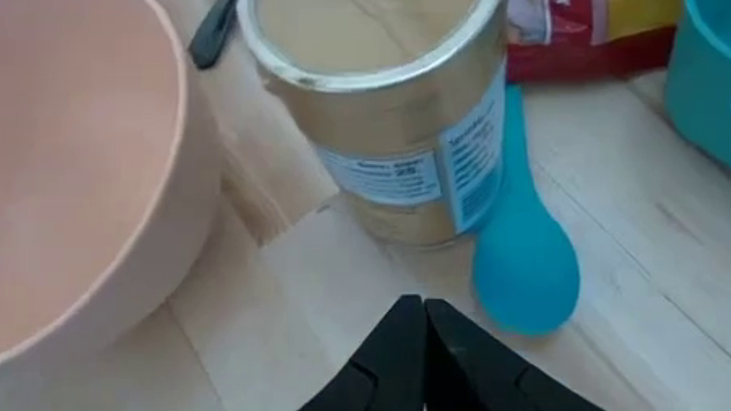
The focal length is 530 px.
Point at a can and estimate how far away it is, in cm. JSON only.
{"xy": [379, 78], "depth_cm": 10.3}
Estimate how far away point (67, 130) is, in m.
0.234
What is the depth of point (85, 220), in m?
0.231
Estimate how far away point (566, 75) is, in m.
0.207
